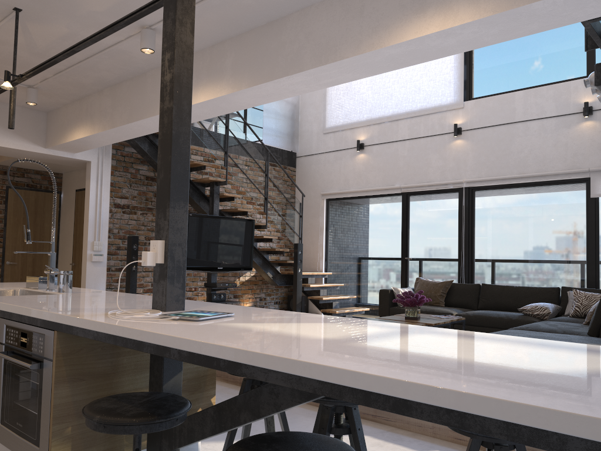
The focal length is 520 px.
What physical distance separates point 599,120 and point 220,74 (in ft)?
15.9

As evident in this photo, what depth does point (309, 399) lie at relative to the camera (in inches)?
63.4

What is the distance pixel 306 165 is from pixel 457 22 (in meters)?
6.77

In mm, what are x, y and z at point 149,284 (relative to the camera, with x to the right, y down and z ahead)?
(-2131, 722, 7367)

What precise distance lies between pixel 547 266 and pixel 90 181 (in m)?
6.05

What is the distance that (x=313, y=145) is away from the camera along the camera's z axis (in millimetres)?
9464

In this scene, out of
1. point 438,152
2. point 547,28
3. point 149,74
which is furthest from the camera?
point 438,152

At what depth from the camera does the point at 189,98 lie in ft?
7.41

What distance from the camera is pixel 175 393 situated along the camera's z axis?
2.18 m

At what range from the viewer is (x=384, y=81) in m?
8.52

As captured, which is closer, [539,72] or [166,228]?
[166,228]

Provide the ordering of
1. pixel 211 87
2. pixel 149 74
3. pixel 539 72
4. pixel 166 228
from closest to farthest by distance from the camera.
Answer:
pixel 166 228
pixel 211 87
pixel 149 74
pixel 539 72

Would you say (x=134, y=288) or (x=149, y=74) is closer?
(x=149, y=74)

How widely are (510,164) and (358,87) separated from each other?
3.01m

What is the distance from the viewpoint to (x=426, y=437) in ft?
11.2

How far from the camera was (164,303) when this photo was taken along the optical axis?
2.15m

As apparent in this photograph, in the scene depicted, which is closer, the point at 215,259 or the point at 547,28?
the point at 547,28

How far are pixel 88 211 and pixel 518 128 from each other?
5.81 m

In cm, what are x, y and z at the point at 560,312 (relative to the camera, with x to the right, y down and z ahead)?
(304, 92, 608)

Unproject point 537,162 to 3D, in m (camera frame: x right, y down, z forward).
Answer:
(3.12, -0.93, 6.85)

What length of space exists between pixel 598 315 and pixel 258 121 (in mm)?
6379

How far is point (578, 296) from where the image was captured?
5725 millimetres

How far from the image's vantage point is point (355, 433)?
2028 mm
